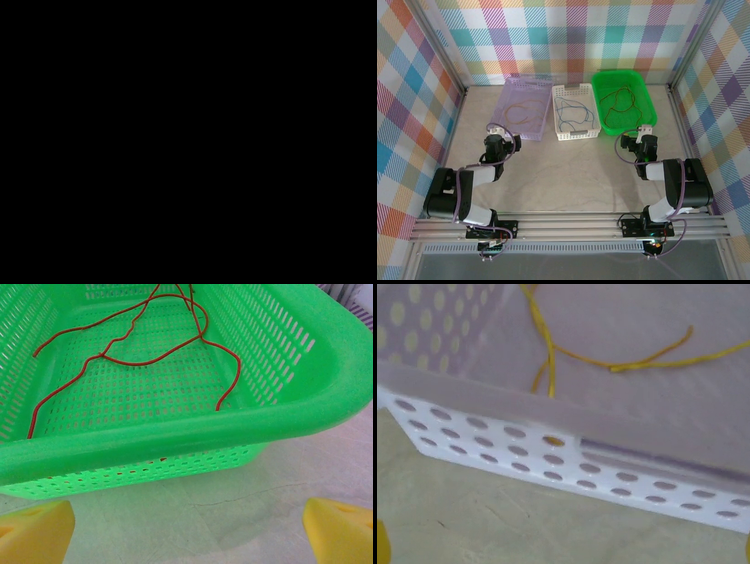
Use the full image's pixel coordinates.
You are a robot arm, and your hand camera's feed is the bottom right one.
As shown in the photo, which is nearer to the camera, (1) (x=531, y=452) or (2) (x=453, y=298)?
(1) (x=531, y=452)

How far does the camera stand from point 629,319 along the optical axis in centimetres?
24.4

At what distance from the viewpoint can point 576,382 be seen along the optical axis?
0.694 feet

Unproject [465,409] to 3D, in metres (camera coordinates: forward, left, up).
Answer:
(0.104, 0.029, 0.004)

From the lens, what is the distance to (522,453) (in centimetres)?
14.5

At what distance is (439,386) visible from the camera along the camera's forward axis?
107 mm

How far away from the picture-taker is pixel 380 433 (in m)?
0.192

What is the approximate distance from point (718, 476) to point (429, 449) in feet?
0.416

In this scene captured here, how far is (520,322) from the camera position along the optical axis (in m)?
0.238

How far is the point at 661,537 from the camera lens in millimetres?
167

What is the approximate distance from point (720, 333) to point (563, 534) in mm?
170

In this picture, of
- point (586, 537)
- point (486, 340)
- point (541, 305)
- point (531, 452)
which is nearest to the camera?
point (531, 452)

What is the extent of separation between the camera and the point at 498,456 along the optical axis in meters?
0.154

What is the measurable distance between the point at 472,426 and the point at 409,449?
0.069 metres

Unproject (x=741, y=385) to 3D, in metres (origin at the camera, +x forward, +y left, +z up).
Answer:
(0.215, -0.108, 0.023)

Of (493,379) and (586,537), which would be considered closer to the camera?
(586,537)

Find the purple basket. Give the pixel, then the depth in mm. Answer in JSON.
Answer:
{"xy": [551, 421], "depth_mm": 102}

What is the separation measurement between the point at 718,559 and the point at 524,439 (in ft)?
0.341
